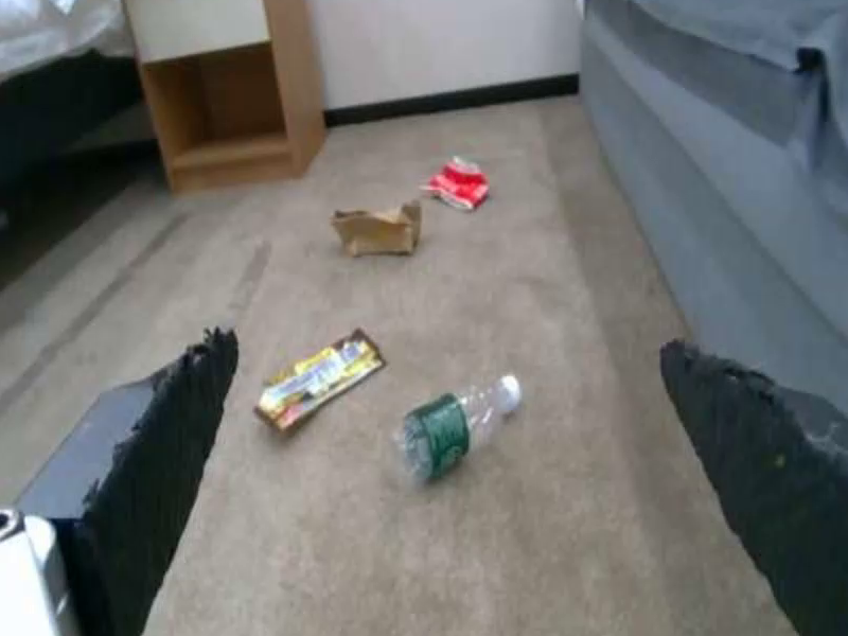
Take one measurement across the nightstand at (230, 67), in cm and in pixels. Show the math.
Real span ≈ 48.8 cm
Edge pixels: (142, 85), (313, 52)
Apparent span = √((313 − 142)² + (85 − 52)²) = 174 px
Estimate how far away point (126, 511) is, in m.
0.076
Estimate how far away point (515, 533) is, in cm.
54.1
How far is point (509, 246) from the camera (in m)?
0.995
